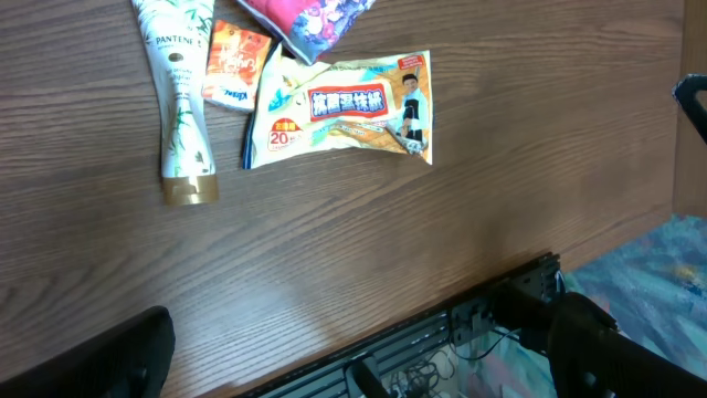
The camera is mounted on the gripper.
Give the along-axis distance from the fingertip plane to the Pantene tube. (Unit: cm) Roughly 27.5cm.
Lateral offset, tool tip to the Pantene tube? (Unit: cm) 15.8cm left.
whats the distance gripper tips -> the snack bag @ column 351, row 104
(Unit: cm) Roughly 31.9cm.
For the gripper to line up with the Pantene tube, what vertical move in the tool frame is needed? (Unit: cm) 7.6cm up.
